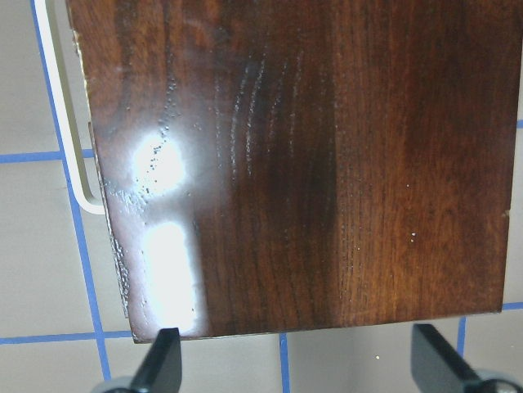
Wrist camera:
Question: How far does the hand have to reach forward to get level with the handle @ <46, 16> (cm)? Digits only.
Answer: 11.8

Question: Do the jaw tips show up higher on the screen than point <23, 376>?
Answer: yes

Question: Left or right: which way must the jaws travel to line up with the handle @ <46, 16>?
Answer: left

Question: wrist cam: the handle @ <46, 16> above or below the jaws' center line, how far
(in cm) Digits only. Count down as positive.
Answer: -17.0

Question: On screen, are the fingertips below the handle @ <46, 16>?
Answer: yes

